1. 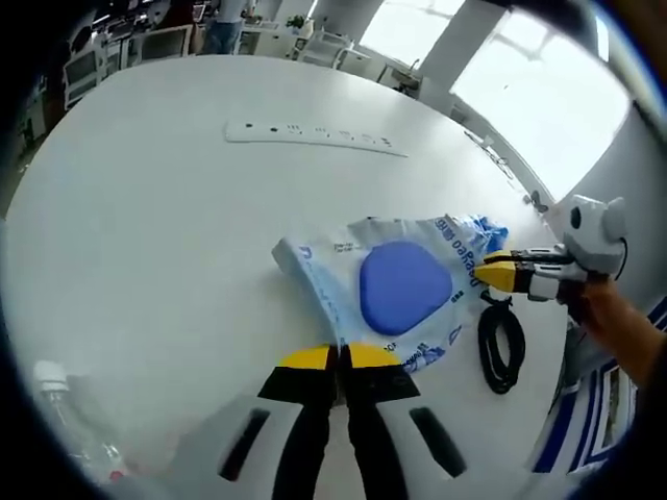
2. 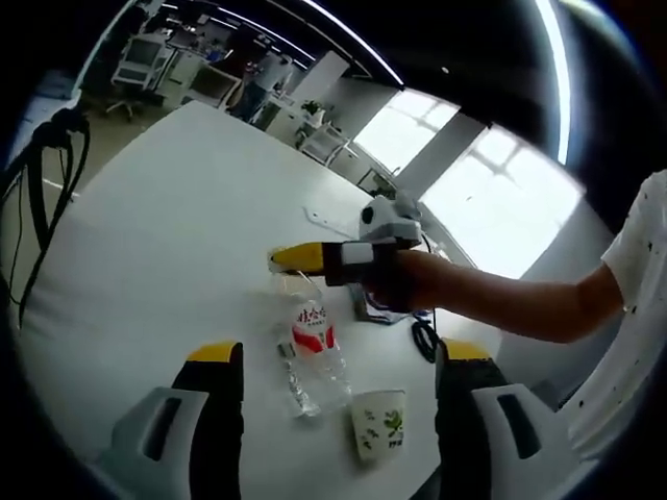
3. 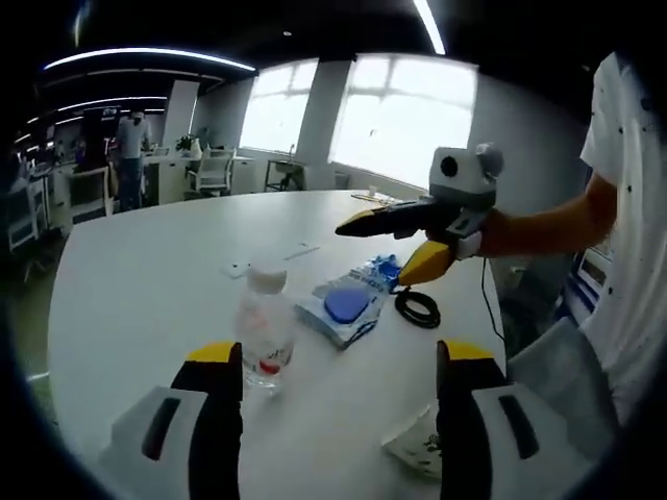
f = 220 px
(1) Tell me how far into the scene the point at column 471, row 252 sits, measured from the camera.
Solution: 186 mm
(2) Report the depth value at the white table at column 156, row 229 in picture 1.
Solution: 122 mm
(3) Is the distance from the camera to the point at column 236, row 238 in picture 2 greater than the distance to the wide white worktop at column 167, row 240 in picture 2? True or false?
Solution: true
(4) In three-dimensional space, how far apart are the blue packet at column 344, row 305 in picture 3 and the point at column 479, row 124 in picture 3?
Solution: 2511 mm
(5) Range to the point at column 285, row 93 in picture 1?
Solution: 330 mm
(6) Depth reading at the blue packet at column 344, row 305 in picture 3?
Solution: 398 mm
